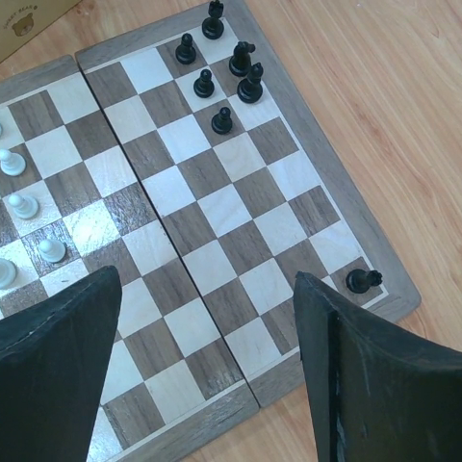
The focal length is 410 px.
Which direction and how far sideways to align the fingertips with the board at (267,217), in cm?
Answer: Around 3.8 cm right.
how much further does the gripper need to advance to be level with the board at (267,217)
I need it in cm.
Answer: Around 11.7 cm to go.
